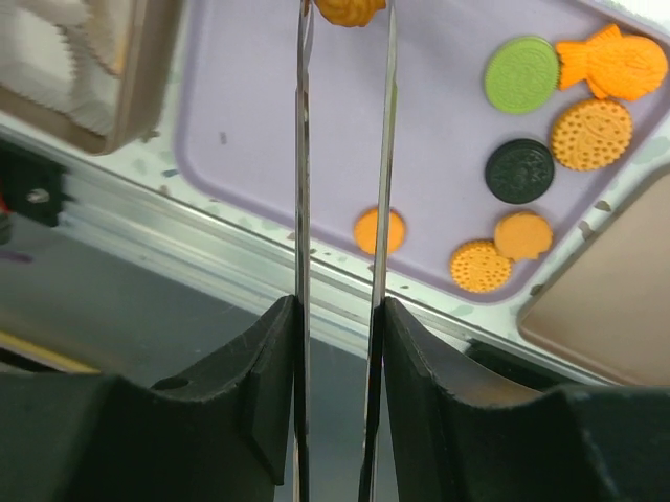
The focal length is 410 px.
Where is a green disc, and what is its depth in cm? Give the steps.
Pixel: (525, 68)
Endpoints: (522, 38), (522, 113)
Size in pixels = 113 - 38 = 75 px
Real size ≈ 4.5 cm
Distance from the camera = focal length * real size / size in pixels = 410 * 4.5 / 75 = 24.6 cm
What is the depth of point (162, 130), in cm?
32.8
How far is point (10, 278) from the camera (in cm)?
45.2
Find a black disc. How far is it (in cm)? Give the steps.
Pixel: (519, 167)
Endpoints: (506, 143), (533, 198)
Size in pixels = sqrt((533 - 506)^2 + (198 - 143)^2) = 61 px
Real size ≈ 4.4 cm
Distance from the camera = focal length * real size / size in pixels = 410 * 4.4 / 61 = 29.6 cm
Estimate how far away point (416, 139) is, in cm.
29.5
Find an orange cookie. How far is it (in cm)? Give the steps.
Pixel: (592, 135)
Endpoints: (552, 135), (631, 135)
Size in pixels = 631 - 552 = 79 px
Real size ≈ 4.8 cm
Distance from the camera = focal length * real size / size in pixels = 410 * 4.8 / 79 = 24.9 cm
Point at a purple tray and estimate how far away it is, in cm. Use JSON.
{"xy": [233, 151], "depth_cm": 32.6}
